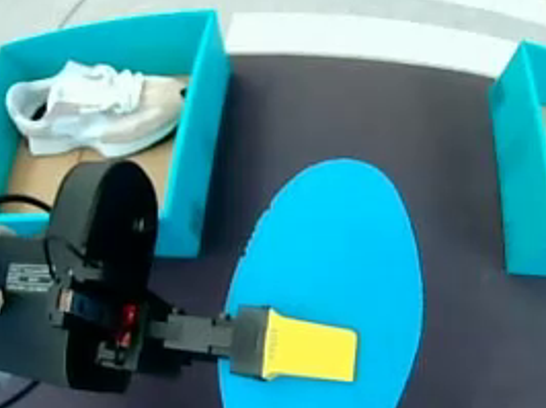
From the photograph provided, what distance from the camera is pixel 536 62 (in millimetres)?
518

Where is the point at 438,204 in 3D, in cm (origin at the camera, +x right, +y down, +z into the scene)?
(22.1, -0.5, 55.6)

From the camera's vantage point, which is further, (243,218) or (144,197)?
(243,218)

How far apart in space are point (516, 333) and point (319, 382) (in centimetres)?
44.3

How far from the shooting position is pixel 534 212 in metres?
0.447

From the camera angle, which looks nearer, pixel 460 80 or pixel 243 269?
pixel 243 269

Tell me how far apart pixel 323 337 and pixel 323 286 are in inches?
1.09

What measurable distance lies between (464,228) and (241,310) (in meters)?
0.464

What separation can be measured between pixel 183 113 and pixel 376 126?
282 millimetres

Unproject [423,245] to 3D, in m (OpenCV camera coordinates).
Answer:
(0.195, 0.050, 0.536)

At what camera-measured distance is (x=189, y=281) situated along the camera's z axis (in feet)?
1.778

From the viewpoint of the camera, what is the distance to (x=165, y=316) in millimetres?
173

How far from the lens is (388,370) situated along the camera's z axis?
16.7 centimetres

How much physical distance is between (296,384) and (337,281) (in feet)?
0.160

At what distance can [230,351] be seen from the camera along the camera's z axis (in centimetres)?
15.6

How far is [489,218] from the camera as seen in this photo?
544 mm

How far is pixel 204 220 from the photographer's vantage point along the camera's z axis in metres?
0.571

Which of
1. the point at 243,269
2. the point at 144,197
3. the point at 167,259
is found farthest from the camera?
the point at 167,259

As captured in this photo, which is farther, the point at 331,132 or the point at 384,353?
the point at 331,132

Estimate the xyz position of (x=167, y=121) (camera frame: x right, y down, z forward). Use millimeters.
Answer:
(-144, -115, 572)

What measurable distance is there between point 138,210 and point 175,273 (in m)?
0.351

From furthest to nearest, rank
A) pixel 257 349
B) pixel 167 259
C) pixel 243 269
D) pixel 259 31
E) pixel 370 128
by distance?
pixel 259 31
pixel 370 128
pixel 167 259
pixel 243 269
pixel 257 349

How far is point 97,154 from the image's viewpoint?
61.9 centimetres
